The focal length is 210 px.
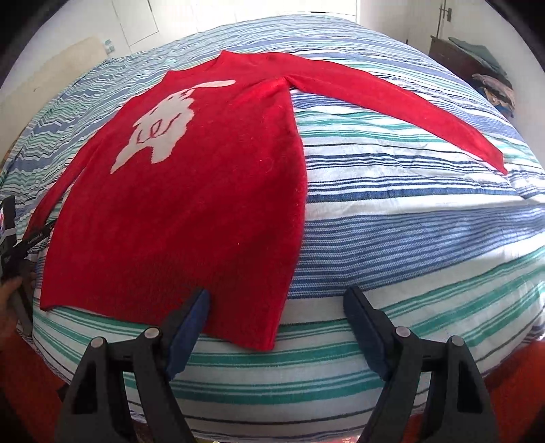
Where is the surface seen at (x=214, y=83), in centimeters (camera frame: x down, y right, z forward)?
(-25.0, -10.2, 27.4)

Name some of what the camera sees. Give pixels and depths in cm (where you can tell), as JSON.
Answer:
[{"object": "small red sweater", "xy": [191, 191], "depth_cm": 16.7}, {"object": "striped bedspread", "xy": [409, 218], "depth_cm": 13.9}, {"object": "chest", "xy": [160, 133], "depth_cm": 22.0}, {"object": "dark wooden cabinet", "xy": [456, 58]}]

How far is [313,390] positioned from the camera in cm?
9.1

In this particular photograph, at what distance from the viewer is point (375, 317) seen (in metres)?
0.082

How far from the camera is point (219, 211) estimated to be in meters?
0.155

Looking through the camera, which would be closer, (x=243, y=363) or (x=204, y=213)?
(x=243, y=363)

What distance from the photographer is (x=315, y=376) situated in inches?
3.75

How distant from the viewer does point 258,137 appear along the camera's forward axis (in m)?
0.189

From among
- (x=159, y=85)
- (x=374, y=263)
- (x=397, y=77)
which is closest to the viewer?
(x=374, y=263)

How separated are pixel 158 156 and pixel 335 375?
0.254 meters

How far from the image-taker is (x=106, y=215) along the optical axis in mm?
168

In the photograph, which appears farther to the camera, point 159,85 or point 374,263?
point 159,85

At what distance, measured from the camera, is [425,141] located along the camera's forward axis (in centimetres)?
18.0

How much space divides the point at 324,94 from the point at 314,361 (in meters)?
0.295

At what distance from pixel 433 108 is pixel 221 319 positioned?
0.375 metres

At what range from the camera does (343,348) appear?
3.98 inches

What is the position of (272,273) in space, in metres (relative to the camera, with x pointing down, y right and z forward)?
(0.025, -0.002, 0.128)

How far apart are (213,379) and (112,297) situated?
0.109 metres
